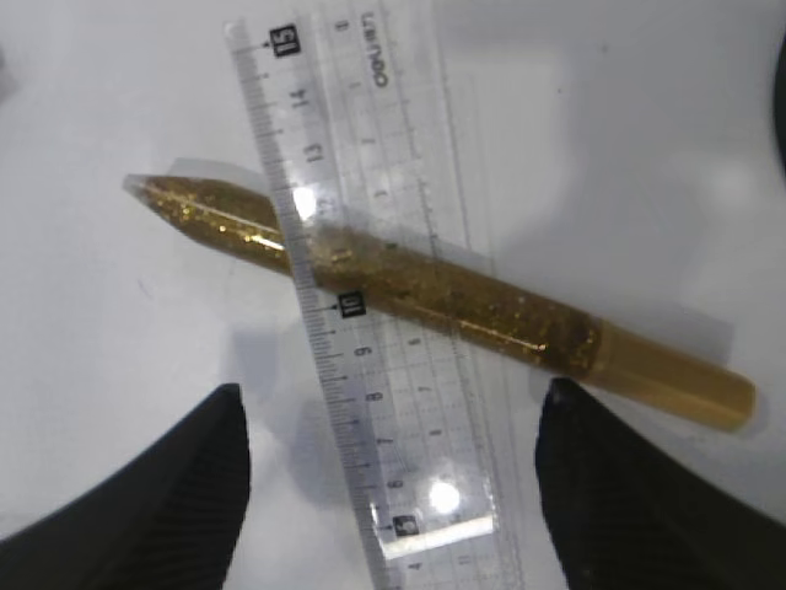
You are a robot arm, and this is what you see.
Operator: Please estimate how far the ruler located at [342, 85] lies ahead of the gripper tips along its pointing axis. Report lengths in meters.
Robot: 0.015 meters
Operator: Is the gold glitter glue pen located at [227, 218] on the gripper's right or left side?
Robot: Left
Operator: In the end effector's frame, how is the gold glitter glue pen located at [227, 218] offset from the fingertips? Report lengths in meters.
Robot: Left by 0.032 meters, up by 0.033 meters, forward by 0.015 meters
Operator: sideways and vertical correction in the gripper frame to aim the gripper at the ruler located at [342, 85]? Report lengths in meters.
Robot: Left by 0.008 meters, up by 0.059 meters
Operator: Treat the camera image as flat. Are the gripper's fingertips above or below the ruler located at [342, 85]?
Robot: Below
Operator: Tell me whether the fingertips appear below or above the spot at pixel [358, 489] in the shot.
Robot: Above
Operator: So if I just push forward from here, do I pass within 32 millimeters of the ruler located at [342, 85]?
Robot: No
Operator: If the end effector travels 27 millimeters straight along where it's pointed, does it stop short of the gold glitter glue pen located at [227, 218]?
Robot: No
